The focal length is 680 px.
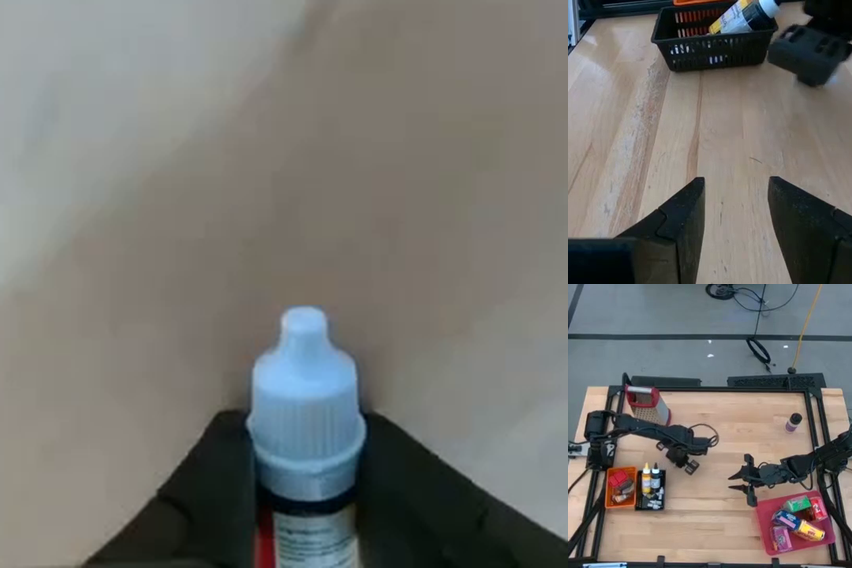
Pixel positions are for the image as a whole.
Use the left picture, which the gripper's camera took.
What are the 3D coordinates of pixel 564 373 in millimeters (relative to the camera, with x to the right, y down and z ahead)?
(39, 13, 96)

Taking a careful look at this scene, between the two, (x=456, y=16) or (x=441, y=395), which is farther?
(x=441, y=395)

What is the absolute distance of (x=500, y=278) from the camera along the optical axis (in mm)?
90

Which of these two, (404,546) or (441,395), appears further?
(441,395)

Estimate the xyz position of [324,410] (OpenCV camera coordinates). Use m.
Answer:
(0.005, 0.017, 0.089)

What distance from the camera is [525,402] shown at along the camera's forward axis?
0.098 m

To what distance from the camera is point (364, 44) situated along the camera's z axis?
7.9cm

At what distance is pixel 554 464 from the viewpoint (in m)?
0.103

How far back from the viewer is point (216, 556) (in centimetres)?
6.1

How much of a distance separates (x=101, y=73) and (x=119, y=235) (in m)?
0.020

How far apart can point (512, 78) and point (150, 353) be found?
0.194 ft

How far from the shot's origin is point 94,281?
0.093 m

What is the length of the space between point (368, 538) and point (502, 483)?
0.091 feet

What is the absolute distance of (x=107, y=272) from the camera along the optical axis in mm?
92

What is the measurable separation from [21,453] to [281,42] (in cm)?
7.5

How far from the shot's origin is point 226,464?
8.3 centimetres

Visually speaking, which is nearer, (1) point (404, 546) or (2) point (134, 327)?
(1) point (404, 546)

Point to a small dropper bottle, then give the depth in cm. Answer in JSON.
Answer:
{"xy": [306, 485], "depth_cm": 9.0}
